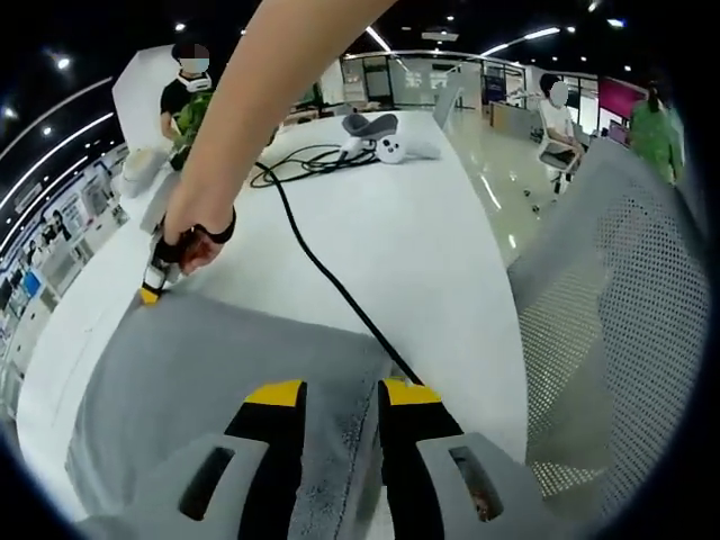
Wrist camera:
the spot at [335, 377] camera depth - 15.7 cm
the grey towel at [225, 384] ↔ the white table at [428, 248] distance - 23.5 cm
camera depth of the spot at [313, 102] - 150.6 cm
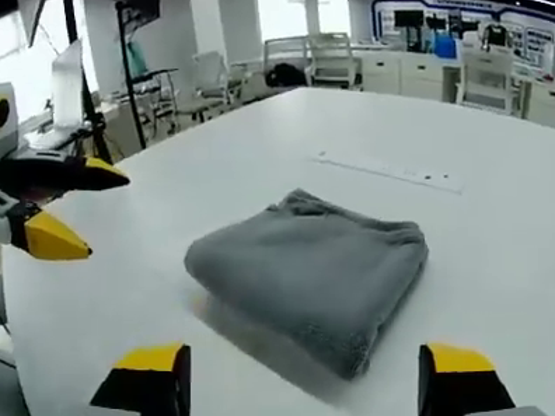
the towel at [314, 268] camera depth - 24.5 cm
the towel at [314, 268] ↔ the spot at [259, 32] distance - 497.8 cm
camera depth of the spot at [437, 266] - 27.3 cm
